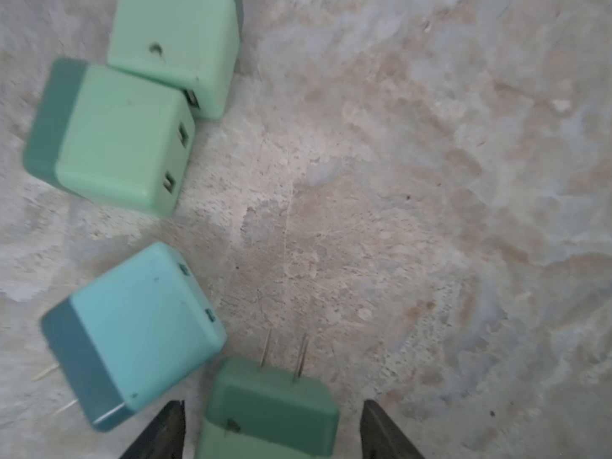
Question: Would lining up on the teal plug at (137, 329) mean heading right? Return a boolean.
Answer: False

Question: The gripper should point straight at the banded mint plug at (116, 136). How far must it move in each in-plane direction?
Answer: 52 mm left, then 78 mm up

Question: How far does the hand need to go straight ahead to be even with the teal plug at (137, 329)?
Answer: About 6 mm

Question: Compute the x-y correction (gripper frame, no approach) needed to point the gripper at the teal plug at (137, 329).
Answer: 41 mm left, then 28 mm up

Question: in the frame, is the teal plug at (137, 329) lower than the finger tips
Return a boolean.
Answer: False

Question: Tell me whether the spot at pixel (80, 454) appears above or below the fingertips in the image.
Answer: Below

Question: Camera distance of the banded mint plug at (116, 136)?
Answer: About 95 mm

